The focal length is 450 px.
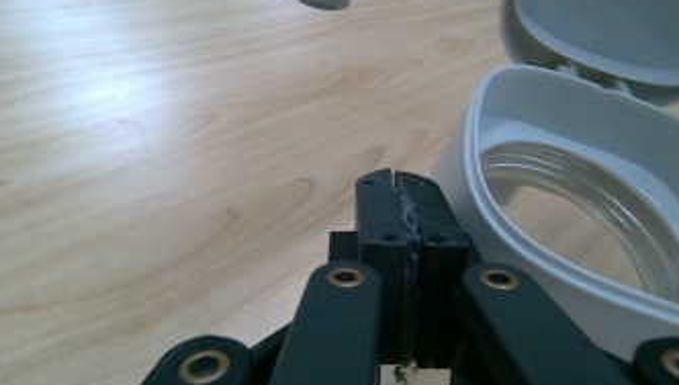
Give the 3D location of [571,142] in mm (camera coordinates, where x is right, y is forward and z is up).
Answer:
(90, 169, 19)

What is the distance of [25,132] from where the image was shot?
0.678ft

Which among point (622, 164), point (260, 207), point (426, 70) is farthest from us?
point (426, 70)

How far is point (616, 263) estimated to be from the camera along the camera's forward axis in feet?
0.742

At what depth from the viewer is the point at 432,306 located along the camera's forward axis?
0.275ft

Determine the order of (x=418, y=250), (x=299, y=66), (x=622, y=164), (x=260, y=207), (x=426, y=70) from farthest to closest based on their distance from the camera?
(x=426, y=70) → (x=299, y=66) → (x=260, y=207) → (x=622, y=164) → (x=418, y=250)

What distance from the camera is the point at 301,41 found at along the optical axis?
0.308m

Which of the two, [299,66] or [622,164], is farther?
[299,66]

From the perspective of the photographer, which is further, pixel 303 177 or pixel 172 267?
pixel 303 177

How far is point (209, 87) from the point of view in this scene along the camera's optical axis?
0.836 feet

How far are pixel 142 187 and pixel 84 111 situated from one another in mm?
59

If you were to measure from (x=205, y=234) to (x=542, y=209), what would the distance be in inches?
6.98

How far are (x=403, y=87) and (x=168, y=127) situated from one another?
151 millimetres

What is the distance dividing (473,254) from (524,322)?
0.081ft

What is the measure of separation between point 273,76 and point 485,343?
0.238 metres

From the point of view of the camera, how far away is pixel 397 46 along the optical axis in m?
0.332

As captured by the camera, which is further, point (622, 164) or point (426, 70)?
point (426, 70)

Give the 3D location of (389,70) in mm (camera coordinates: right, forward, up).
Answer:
(35, 307, 84)

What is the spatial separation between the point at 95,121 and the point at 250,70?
94 mm

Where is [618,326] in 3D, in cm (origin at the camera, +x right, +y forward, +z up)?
(5.5, 8.5, -2.7)

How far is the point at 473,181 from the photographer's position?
4.04 inches

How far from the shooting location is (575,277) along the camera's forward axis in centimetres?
8.6

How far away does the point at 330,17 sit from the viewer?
13.45 inches
